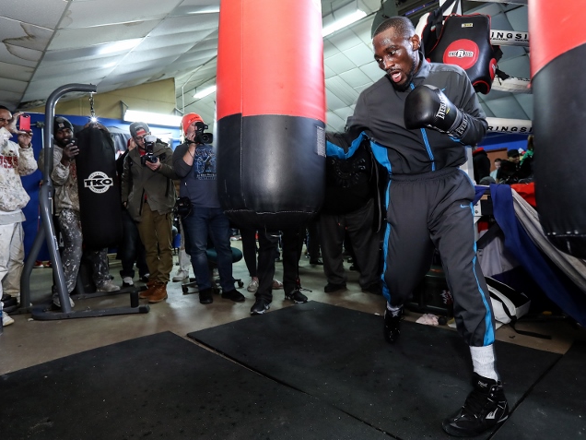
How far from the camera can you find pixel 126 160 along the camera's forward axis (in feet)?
12.5

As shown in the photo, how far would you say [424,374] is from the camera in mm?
1799

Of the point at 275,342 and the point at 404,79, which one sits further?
the point at 275,342

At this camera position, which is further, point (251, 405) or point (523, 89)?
point (523, 89)

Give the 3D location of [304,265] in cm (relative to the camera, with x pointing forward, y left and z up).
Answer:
(544, -17, -66)

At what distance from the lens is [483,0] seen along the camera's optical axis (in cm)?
242

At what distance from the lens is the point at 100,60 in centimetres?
602

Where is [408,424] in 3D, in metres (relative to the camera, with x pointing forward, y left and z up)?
(1.38, -0.43, -0.76)

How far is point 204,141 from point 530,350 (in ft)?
8.02

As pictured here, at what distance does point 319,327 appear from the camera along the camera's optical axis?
2534 millimetres

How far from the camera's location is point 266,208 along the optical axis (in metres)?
1.59

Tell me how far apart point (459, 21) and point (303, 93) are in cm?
174

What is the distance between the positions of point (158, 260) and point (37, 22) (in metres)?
2.79

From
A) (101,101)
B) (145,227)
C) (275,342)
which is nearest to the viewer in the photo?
(275,342)

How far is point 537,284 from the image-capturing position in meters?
2.47

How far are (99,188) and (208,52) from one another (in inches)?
260

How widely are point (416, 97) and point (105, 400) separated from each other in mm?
1778

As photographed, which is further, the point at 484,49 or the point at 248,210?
the point at 484,49

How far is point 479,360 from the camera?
58.5 inches

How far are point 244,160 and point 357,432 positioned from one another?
1.15 m

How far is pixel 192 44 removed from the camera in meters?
7.36

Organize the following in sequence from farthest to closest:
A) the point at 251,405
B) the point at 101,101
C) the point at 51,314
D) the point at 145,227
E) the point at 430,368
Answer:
the point at 101,101
the point at 145,227
the point at 51,314
the point at 430,368
the point at 251,405

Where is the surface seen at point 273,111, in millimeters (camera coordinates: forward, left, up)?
(1628, 86, 473)
